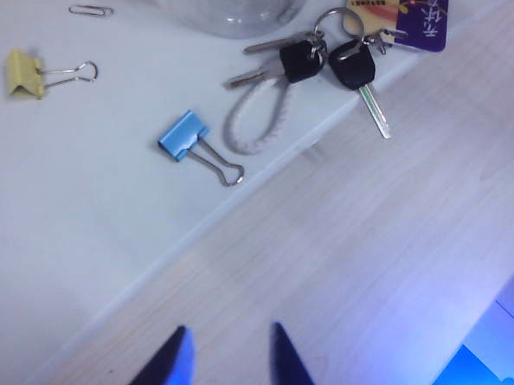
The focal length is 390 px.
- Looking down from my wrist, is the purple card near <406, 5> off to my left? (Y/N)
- N
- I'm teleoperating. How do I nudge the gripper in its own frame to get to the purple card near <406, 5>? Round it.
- 0.10 m right / 0.05 m up / 0.22 m forward
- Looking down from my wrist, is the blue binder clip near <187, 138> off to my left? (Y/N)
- Y
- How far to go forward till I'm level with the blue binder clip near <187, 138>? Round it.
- 0.13 m
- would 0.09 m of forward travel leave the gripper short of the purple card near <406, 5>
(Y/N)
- Y
